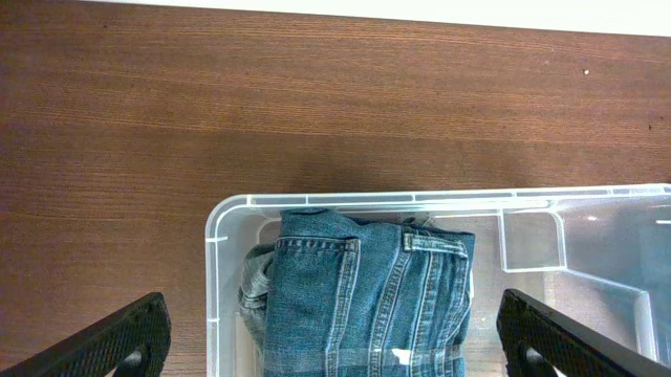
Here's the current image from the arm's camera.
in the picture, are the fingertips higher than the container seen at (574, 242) no
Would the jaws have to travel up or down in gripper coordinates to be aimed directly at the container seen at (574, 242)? down
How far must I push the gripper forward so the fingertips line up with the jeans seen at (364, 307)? 13.4 cm
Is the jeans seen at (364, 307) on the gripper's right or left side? right
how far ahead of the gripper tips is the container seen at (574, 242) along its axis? 26.8 cm
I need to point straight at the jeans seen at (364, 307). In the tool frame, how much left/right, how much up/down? 2.3 cm right, 13.4 cm down
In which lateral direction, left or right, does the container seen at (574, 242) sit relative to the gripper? right
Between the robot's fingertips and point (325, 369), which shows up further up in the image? the robot's fingertips
